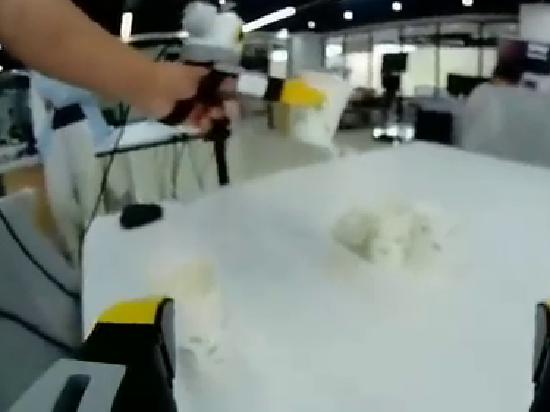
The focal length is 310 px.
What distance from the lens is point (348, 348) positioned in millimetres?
287

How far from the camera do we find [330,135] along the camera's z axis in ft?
1.17

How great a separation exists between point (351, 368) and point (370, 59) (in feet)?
19.74

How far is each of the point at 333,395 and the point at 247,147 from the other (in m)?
4.94

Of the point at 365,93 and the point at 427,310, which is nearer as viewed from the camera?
the point at 427,310

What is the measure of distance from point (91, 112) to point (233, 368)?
1768 millimetres

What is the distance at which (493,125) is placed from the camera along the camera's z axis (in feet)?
2.90

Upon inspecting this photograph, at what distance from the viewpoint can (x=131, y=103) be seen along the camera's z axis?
1.137ft

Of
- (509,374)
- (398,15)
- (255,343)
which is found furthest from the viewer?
(398,15)

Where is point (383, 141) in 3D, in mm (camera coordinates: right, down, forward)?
(1742, -1040, 4724)

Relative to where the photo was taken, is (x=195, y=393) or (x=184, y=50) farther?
(x=184, y=50)

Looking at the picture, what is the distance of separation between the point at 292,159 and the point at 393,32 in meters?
3.34

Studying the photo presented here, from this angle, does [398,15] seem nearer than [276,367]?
No

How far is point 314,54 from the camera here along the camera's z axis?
18.059 feet

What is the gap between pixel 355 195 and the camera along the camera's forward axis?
665 mm

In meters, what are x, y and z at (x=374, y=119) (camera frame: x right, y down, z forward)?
(1.877, -1.651, 5.540)

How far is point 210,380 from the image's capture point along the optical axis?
0.26m

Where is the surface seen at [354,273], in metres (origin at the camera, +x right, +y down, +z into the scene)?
(0.104, 0.093, 0.406)

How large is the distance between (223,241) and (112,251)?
212mm

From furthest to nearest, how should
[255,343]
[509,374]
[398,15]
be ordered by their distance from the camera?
1. [398,15]
2. [255,343]
3. [509,374]

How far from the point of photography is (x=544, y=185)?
1.938ft

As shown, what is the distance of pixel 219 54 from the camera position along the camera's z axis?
1.082 ft

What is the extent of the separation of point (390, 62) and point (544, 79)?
2657mm
